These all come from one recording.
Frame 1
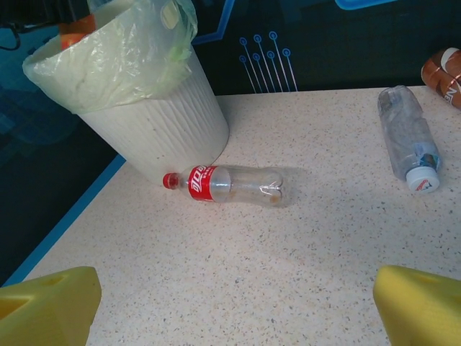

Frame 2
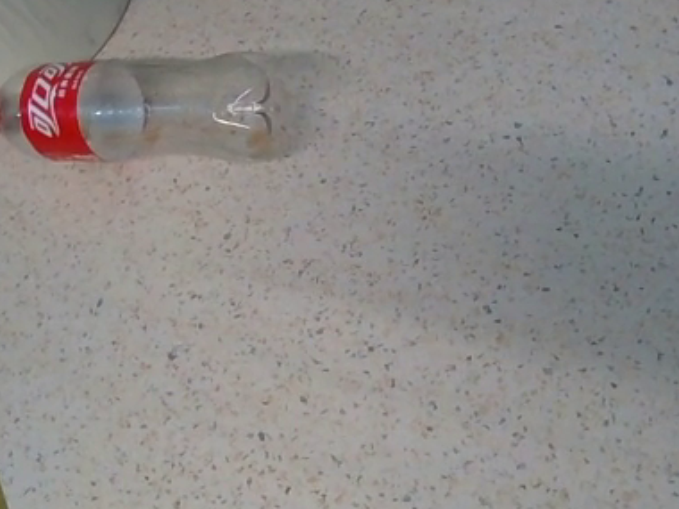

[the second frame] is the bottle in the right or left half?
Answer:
left
